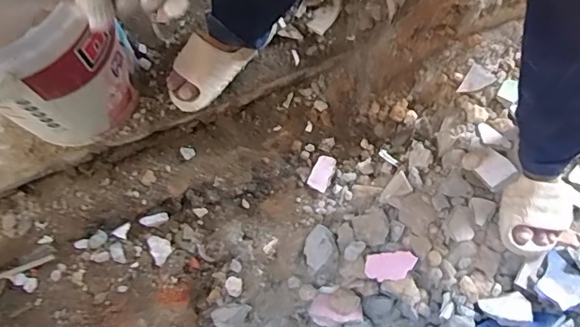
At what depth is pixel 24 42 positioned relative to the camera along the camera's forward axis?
643 millimetres

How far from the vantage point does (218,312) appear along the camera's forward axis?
3.353 feet

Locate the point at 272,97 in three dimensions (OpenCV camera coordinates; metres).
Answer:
(-0.039, -0.150, 1.075)

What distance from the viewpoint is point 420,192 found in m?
0.960

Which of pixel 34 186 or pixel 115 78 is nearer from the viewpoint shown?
pixel 115 78

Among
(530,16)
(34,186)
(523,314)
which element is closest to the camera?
(530,16)

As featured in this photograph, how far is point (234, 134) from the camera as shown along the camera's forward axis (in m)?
1.082

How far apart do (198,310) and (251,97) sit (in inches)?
18.94

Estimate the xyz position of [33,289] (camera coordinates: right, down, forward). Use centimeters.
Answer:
(-56.7, 27.7, 104.8)

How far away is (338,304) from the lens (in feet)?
3.182

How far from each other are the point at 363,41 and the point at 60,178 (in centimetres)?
71.6

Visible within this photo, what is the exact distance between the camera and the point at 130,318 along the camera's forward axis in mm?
1032

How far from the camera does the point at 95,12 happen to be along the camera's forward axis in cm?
41.8

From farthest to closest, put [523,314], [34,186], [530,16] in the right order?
[34,186], [523,314], [530,16]

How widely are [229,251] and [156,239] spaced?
173mm

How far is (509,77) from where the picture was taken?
100.2 centimetres

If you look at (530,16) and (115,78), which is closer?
(530,16)

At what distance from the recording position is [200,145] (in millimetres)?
1085

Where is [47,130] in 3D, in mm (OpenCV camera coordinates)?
(-442, -60, 866)

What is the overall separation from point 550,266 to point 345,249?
0.388m

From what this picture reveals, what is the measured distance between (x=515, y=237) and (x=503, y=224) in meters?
0.032

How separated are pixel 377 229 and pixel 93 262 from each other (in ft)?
2.075

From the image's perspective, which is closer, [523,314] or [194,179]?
[523,314]
